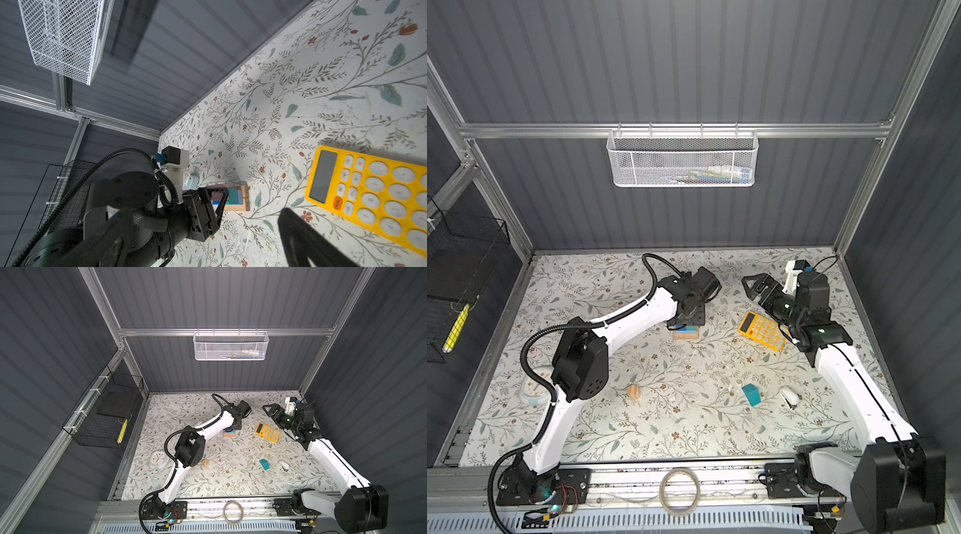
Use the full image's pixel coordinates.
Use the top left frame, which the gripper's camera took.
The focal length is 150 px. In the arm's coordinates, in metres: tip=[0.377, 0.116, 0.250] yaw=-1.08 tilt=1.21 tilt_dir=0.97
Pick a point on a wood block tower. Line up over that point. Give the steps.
Wood block tower: at (245, 199)
Going straight down, the gripper lands at: (326, 217)
Gap right in the picture ~ -0.138 m
Gap up in the picture ~ 0.035 m
Picture right, in the arm's axes = (cos(yaw), sin(yaw)) = (cos(-1.08), sin(-1.08)) = (0.471, -0.882)
Picture up, in the arm's axes = (-sin(yaw), cos(yaw)) = (0.882, 0.471)
Move = gap right * picture right + gap up * picture up = -0.138 * (0.471, -0.882) + 0.035 * (0.882, 0.471) = (-0.034, 0.138) m
New position = tip + move = (0.377, 0.116) + (-0.034, 0.138) = (0.343, 0.254) m
Length of the move = sqrt((-0.034)**2 + 0.138**2) = 0.142 m
Already lined up (within 0.02 m)? 0.142 >= 0.02, so no
